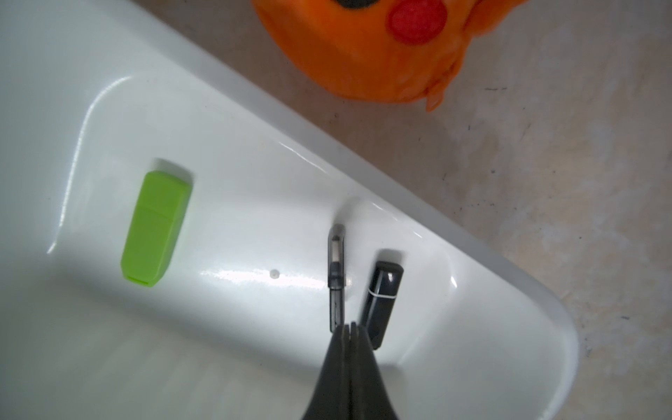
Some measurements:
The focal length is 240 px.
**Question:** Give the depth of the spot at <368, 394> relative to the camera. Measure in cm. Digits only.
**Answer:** 6.1

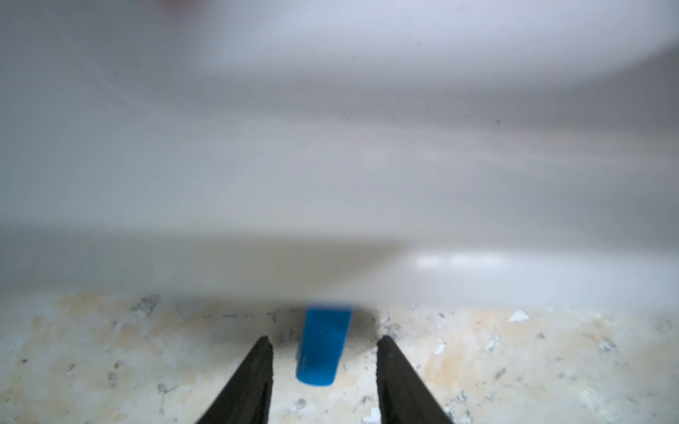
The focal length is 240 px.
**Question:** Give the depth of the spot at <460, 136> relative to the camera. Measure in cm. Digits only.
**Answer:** 7.8

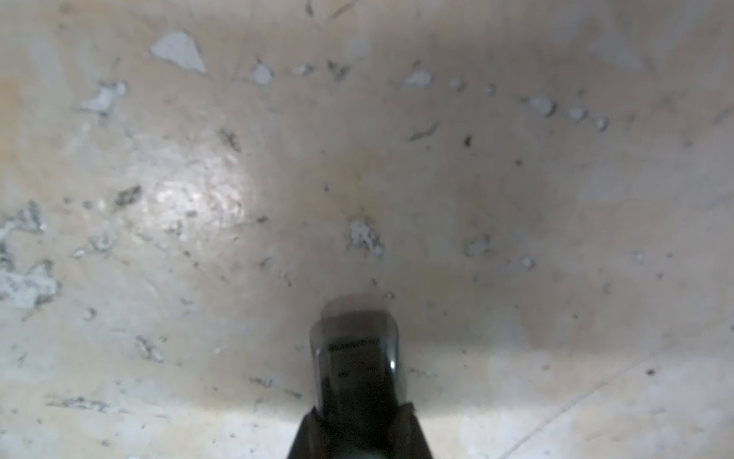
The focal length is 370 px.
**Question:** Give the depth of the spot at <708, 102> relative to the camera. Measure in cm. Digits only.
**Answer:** 7.1

